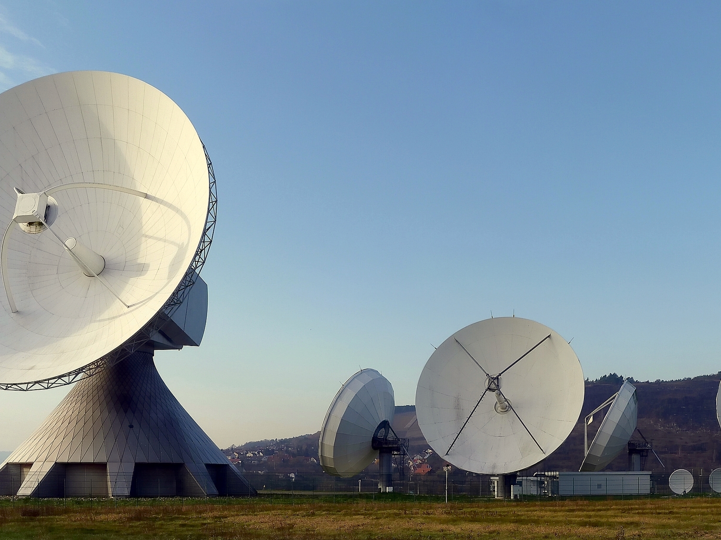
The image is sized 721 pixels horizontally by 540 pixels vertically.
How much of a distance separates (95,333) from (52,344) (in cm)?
234

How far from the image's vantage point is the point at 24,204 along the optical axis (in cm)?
4246

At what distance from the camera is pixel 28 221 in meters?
42.7

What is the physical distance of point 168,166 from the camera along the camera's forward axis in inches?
1712

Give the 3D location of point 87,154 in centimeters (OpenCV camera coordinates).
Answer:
(-1429, -606, 4527)

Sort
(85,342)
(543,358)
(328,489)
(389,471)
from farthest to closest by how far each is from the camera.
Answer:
1. (328,489)
2. (389,471)
3. (543,358)
4. (85,342)

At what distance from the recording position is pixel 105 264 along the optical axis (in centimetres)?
4434

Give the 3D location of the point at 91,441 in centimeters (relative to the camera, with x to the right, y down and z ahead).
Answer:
(-1656, 1060, 5352)

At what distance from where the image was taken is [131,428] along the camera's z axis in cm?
5448

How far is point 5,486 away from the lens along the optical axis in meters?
53.7

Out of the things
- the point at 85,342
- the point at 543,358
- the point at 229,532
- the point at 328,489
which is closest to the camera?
the point at 229,532

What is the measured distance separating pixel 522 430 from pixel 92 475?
2647cm

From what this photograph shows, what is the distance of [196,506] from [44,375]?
11205mm

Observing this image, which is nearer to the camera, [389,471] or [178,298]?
[178,298]

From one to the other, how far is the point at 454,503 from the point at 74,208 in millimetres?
27302

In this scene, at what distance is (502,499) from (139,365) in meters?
25.3

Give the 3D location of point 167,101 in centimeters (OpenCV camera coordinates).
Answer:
(-976, -854, 4364)

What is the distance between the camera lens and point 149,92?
43962 millimetres

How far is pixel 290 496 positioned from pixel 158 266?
2496 centimetres

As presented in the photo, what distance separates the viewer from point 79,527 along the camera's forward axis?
33097 mm

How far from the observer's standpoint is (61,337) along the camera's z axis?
42437mm

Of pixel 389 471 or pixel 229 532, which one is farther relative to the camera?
pixel 389 471

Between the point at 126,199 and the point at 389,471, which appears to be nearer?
the point at 126,199
